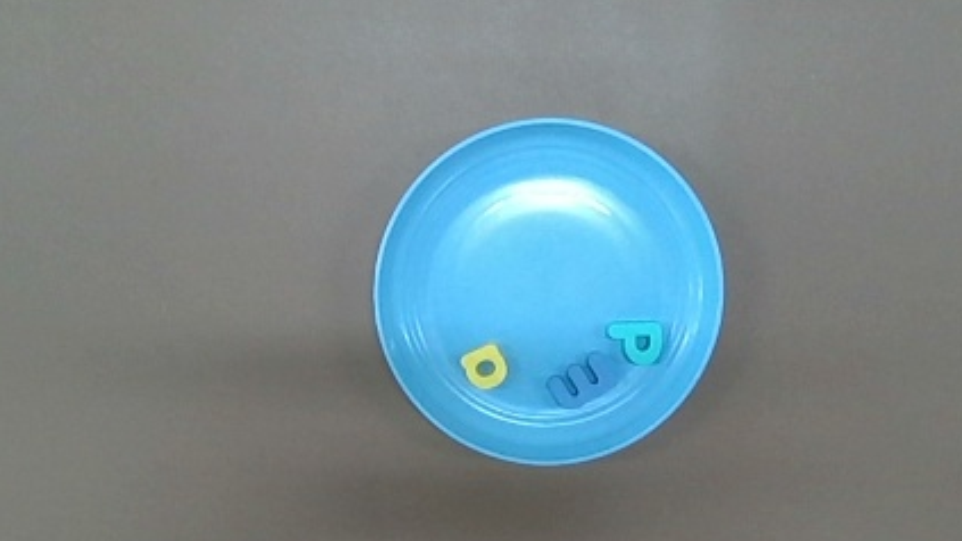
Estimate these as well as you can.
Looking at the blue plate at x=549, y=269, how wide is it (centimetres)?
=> Probably around 19.6 centimetres.
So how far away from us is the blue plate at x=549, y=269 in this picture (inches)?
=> 20.3 inches or so.
